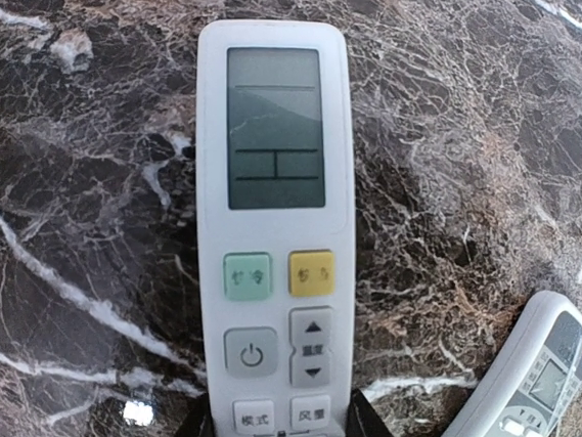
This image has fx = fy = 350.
distance from camera to point (294, 373)? (Unit: centimeters) Digits only. 7.9
How much extra distance from the camera does point (553, 243) have compared with point (169, 299)? (Unit: centimeters) Digits only. 2.5
How far away from the viewer does point (25, 405) sit? (Unit: centimeters) Digits only. 8.4
Check whether point (444, 429) lies at a greater depth than point (113, 98). Yes or no? yes
Can you tell how far point (368, 105) is from the camera? (Unit: centimeters) Digits only. 10.0
Measure the straight-line distance from point (553, 243) to point (25, 405). (Unit: centimeters) Digits only. 20.9
